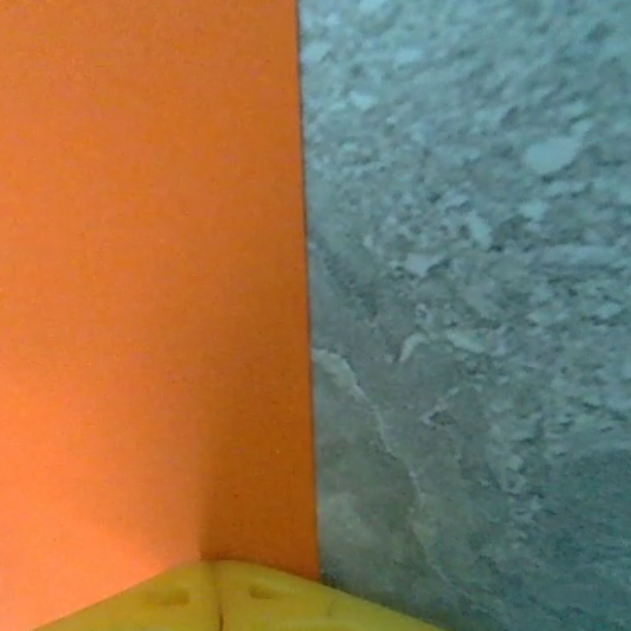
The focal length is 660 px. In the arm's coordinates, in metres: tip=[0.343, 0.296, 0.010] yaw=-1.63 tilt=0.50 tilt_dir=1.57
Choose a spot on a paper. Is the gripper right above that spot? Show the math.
Paper: pixel (17, 241)
Where the gripper would land: (228, 589)
Error right in the picture ≈ -0.027 m
Error up in the picture ≈ 0.049 m
Picture right, in the arm's axes = (cos(yaw), sin(yaw)) = (cos(-1.63), sin(-1.63)) = (-0.059, -0.998)
Picture up, in the arm's axes = (-sin(yaw), cos(yaw)) = (0.998, -0.059)
Move = error right · picture right + error up · picture up = -0.027 · (-0.059, -0.998) + 0.049 · (0.998, -0.059) = (0.050, 0.024) m
Target = tip + move = (0.343, 0.296) + (0.050, 0.024) = (0.393, 0.320) m
Length of the move = √(0.050² + 0.024²) = 0.055 m
Lined up (within 0.02 m)? 0.055 ≥ 0.02, so no
